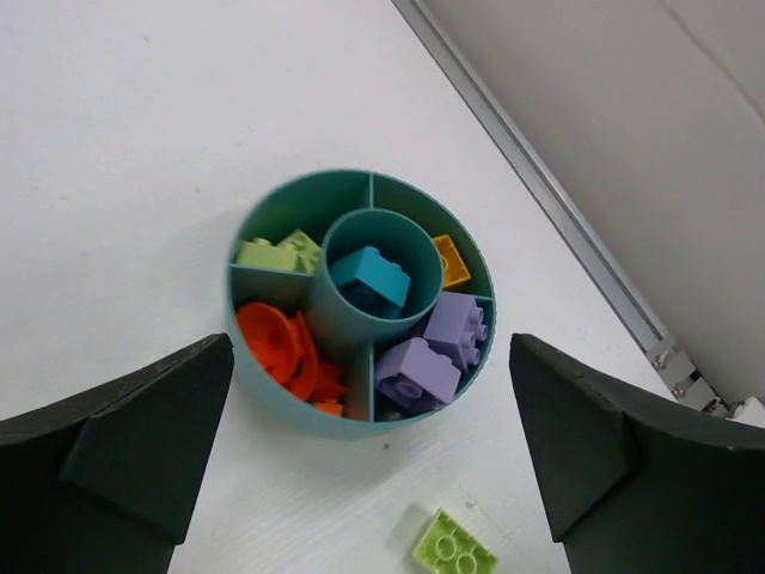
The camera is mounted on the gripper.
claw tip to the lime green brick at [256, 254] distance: 12.8 centimetres
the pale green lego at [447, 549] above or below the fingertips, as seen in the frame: below
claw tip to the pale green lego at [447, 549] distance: 19.8 centimetres
